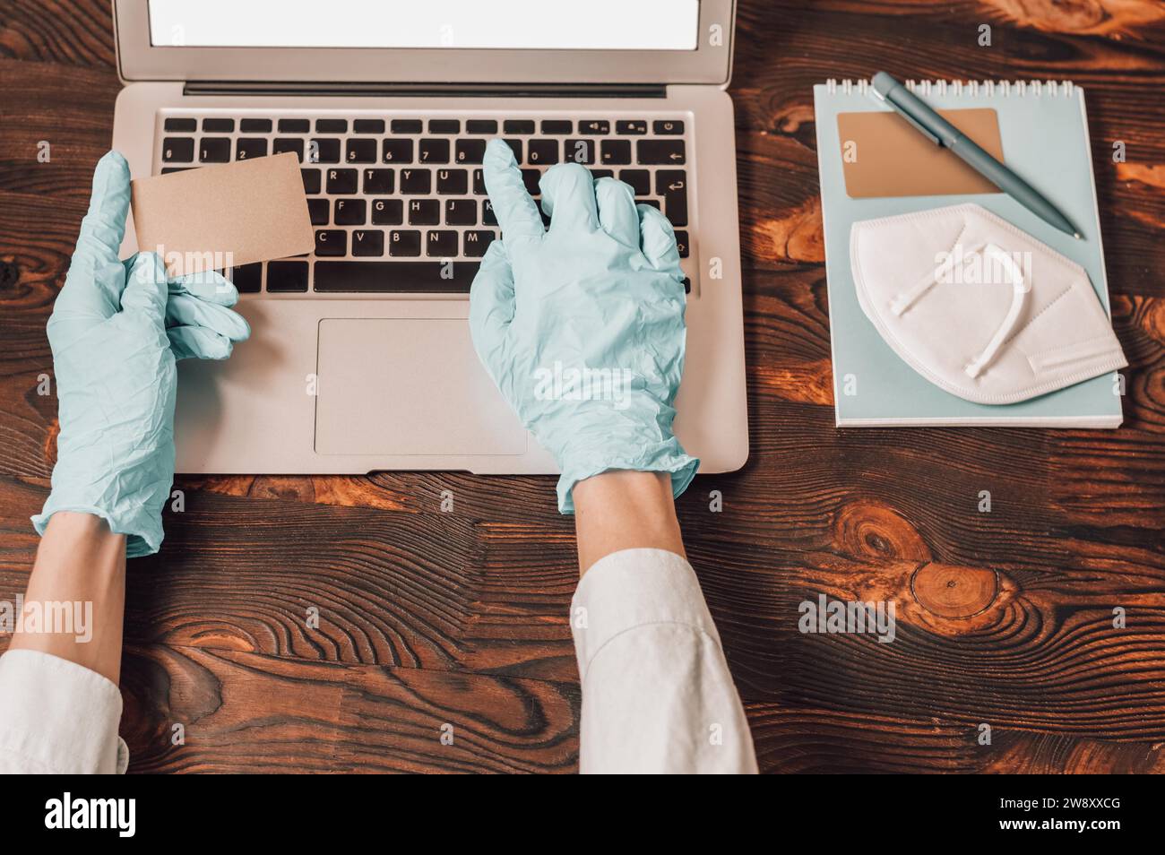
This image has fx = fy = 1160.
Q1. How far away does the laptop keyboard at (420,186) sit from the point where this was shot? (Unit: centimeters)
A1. It's roughly 59.1 centimeters from the lens.

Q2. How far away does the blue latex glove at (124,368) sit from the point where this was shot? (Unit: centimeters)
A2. I'd say 55.7 centimeters.

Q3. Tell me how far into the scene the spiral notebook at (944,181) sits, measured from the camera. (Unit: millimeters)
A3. Estimated at 610 millimeters.

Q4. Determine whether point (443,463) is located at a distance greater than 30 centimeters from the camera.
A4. Yes

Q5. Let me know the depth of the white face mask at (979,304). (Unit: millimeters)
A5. It's about 585 millimeters away.

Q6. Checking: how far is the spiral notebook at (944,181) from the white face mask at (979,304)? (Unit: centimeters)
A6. About 7.3 centimeters.

